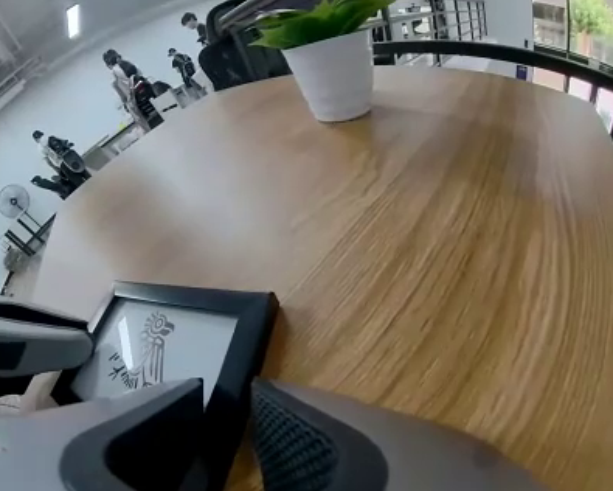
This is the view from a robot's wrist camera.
**Question:** Is there a potted plant in view?
**Answer:** yes

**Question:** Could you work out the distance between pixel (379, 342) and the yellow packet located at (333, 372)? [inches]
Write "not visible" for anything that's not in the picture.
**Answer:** not visible

